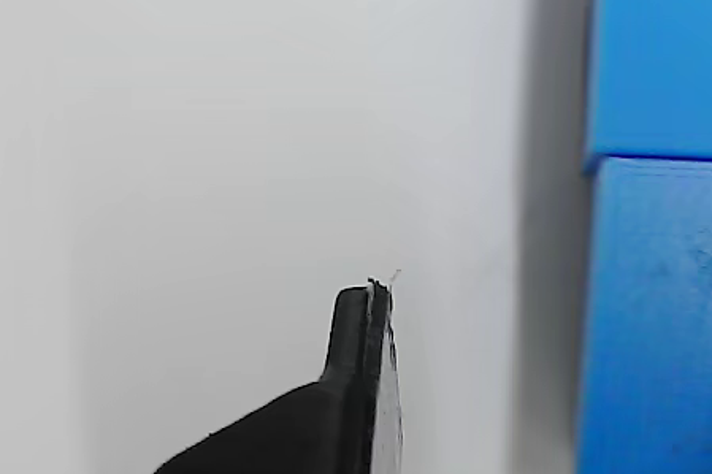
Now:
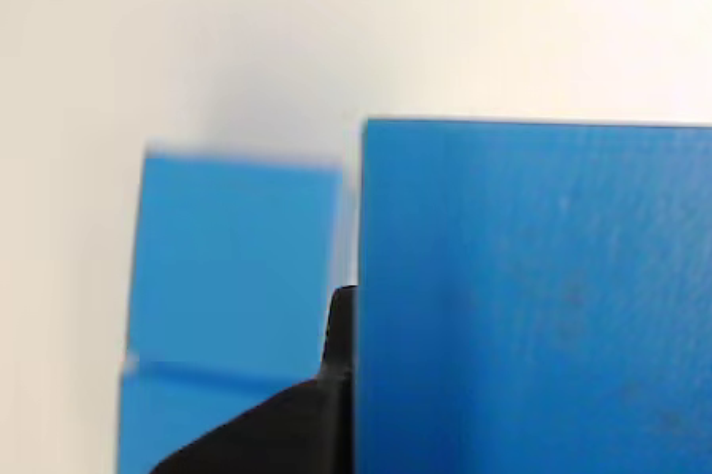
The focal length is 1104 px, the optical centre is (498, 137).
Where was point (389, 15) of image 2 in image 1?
out of view
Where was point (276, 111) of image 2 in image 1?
out of view
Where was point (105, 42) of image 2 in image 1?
out of view
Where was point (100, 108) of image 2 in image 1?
out of view
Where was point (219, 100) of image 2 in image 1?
out of view
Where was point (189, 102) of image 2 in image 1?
out of view
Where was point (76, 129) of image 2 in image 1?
out of view
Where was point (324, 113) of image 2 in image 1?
out of view
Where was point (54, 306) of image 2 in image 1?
out of view
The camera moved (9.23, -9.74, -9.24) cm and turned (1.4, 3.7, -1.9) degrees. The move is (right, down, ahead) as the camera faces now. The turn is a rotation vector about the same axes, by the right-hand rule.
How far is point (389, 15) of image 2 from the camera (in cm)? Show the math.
Match in image 1: out of view, so can't triangulate
Estimated depth ≈ 30.1 cm
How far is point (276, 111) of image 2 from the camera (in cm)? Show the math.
Match in image 1: out of view, so can't triangulate
Estimated depth ≈ 29.8 cm
